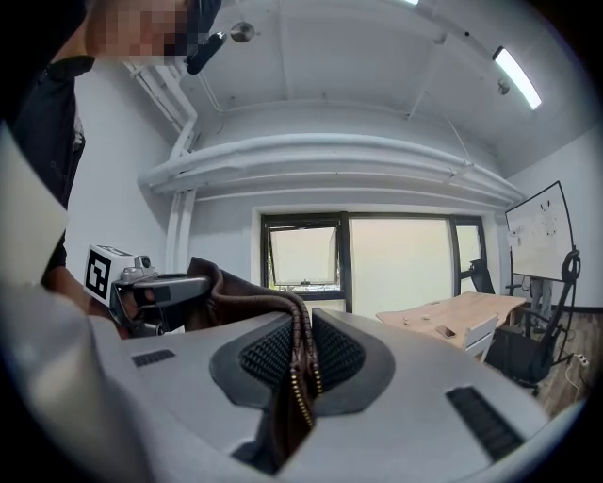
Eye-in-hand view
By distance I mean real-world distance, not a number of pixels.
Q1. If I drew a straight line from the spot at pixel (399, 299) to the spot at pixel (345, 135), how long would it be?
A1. 5.9 ft

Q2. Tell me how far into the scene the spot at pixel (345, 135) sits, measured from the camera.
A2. 2.6 ft

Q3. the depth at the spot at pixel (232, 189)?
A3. 4.4 ft

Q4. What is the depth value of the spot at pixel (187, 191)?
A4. 3.8 ft

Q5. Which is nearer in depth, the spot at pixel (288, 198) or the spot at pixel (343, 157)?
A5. the spot at pixel (343, 157)

